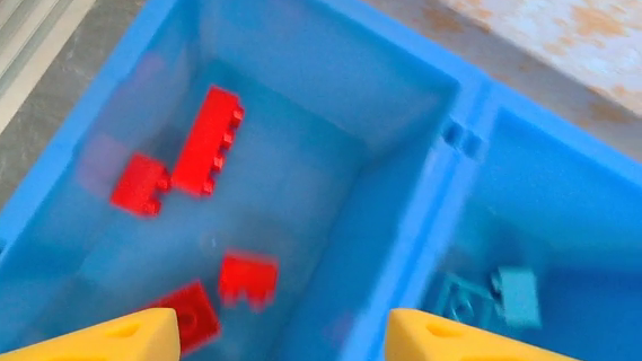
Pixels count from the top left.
- How far forward must the end effector still travel before its fingertips draw level with the red legos at [208, 141]? Use cm.
- about 17.0 cm
- Is the red legos at [208, 141] right of the gripper or left of it?
- left
